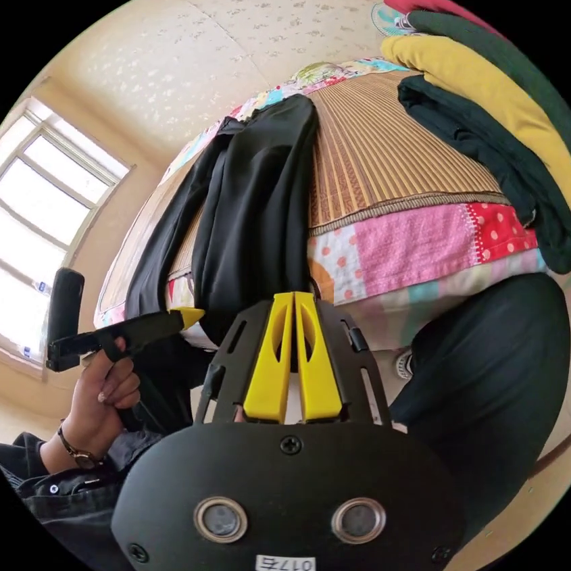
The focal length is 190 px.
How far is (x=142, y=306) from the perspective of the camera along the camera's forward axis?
35.8 cm

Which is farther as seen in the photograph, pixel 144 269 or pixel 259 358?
pixel 144 269

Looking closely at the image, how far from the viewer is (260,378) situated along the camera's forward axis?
67mm

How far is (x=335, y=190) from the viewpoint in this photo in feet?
0.728

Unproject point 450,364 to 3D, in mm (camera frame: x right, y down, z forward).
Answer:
(165, 76, 135)

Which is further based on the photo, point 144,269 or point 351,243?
point 144,269

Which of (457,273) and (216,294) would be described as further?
(216,294)

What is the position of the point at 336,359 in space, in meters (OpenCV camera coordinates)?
(0.021, 0.031, 0.073)

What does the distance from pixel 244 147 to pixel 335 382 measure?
1.737 ft

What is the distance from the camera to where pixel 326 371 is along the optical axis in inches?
2.69

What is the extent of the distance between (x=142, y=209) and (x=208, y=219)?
1139mm

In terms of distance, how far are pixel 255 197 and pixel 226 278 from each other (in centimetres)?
12.9

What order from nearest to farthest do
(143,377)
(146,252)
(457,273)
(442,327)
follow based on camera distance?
(457,273)
(442,327)
(143,377)
(146,252)

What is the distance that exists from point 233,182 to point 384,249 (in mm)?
308

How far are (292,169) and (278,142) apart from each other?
186 millimetres

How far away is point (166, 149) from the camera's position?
146.1 cm

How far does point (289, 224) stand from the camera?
227 mm

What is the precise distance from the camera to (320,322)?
0.093m

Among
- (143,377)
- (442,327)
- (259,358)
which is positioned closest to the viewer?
(259,358)

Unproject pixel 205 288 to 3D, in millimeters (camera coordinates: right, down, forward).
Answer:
(-115, 4, 259)

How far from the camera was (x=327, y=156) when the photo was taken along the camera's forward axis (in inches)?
10.71

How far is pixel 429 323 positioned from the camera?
23.3 centimetres

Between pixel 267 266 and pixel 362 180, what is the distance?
0.522 feet
